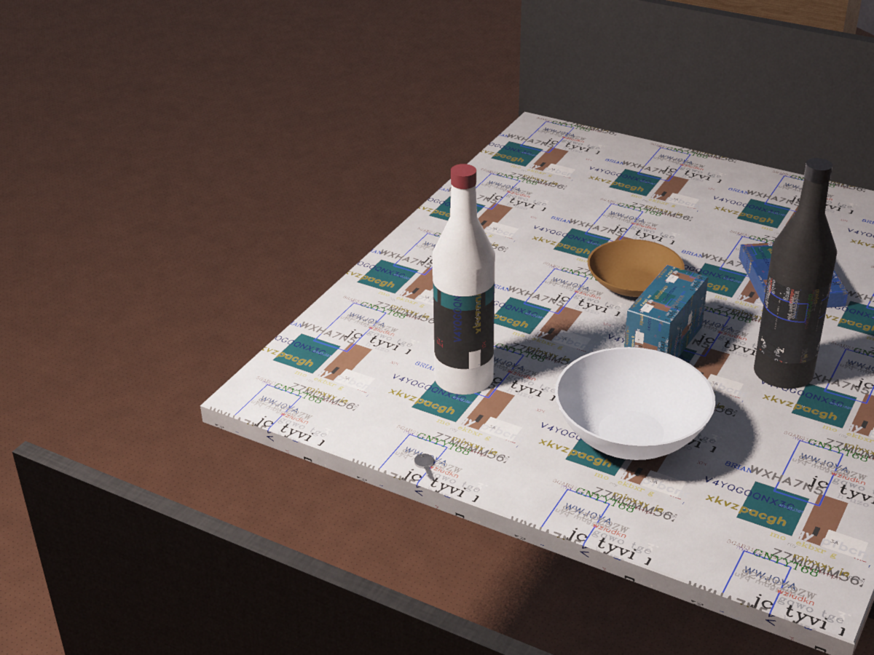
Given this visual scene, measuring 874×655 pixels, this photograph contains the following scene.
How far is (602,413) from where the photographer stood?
5.367ft

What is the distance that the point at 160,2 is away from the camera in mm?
5170

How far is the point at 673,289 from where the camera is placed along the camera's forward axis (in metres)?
1.72

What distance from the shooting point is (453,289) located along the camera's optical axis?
1.59 metres

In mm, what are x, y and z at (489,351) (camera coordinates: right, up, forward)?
(66, -31, 1663)

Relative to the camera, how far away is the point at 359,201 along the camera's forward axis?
3.88 m

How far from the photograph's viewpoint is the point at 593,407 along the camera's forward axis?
163.7 centimetres

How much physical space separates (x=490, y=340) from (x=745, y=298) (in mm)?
415

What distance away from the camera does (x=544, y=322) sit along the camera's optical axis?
1806 millimetres

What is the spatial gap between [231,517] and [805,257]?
1.58 meters

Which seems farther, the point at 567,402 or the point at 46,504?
the point at 567,402

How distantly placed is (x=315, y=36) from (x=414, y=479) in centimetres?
357.8

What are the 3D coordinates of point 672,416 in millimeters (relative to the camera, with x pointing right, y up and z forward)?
(288, -109, 1622)

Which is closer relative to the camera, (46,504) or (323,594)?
(323,594)

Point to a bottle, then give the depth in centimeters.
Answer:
(463, 293), 159.1 centimeters

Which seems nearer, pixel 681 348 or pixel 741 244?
pixel 681 348

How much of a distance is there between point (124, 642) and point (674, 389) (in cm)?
71.6

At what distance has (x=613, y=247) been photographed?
1914 mm
